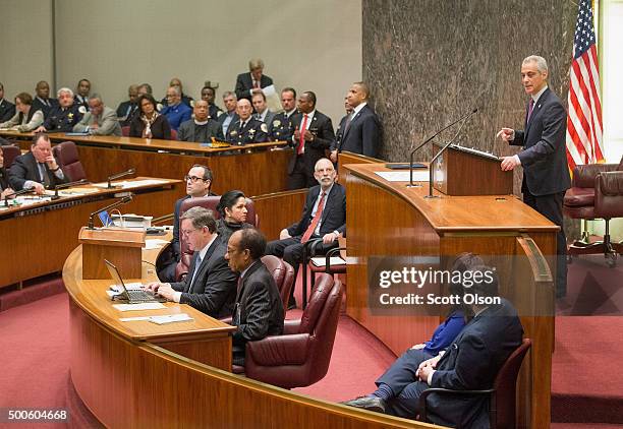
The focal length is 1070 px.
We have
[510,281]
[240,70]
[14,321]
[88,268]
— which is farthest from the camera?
[240,70]

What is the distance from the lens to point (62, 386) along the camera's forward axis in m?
6.68

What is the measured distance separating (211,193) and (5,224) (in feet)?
5.57

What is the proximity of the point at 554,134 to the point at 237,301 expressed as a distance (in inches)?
87.9

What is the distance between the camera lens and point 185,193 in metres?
11.0

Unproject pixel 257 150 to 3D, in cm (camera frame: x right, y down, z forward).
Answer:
(-61, -71, 1193)

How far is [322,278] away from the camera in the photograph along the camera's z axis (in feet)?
18.4

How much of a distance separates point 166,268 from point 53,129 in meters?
7.82

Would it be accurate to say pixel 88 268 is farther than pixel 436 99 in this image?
No

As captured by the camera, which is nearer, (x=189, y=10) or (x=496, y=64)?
(x=496, y=64)

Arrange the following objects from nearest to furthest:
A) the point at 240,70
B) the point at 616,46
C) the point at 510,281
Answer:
the point at 510,281 < the point at 616,46 < the point at 240,70

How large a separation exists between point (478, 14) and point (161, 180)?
364 cm

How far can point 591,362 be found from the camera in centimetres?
584

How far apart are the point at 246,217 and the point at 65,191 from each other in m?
2.62

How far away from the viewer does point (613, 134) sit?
34.7 feet

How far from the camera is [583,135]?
959cm

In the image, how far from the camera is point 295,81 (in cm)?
1502

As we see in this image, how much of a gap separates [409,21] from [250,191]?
9.99 feet

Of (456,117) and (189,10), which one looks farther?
(189,10)

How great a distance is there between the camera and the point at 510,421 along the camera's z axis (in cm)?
480

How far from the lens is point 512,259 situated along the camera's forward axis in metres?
5.27

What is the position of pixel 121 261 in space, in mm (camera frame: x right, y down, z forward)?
(-1139, 284, 6410)

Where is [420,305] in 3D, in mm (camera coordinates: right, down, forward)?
(612, 510, 5977)
